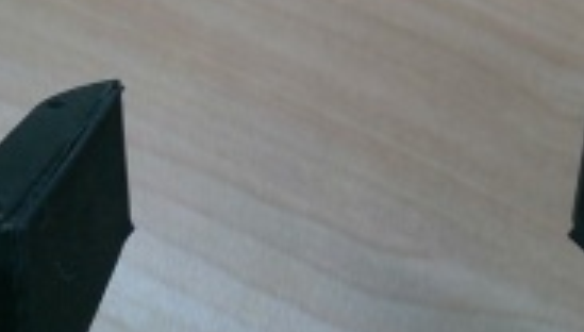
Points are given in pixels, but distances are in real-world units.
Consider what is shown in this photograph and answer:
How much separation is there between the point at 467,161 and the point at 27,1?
125 millimetres

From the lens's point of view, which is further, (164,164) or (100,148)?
(164,164)

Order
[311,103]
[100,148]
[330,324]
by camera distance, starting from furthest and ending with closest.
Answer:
[311,103], [330,324], [100,148]

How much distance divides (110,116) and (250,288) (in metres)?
0.067

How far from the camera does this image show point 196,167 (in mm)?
162

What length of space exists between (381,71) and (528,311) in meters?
0.065

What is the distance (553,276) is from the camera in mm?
148

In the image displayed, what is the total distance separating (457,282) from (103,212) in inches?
3.35

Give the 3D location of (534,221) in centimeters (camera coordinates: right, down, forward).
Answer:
(5.3, 1.2, 15.4)

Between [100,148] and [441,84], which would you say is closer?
[100,148]

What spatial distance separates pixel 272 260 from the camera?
0.152m

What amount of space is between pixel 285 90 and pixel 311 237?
3.9 centimetres

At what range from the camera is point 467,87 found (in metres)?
0.170

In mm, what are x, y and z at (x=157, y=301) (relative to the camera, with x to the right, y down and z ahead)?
(-28, 28, 148)

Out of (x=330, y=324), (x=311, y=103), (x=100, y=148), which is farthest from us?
(x=311, y=103)

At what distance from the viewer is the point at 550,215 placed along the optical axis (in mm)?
155

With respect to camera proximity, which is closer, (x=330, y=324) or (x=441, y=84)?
(x=330, y=324)

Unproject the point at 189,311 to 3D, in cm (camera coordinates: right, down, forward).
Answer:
(-2.1, 2.9, 14.7)

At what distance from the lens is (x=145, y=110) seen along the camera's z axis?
170mm

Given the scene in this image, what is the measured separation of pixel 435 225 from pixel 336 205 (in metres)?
0.022

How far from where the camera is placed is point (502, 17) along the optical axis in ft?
0.594

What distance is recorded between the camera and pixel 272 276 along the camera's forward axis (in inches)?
5.90

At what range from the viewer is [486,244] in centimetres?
15.2
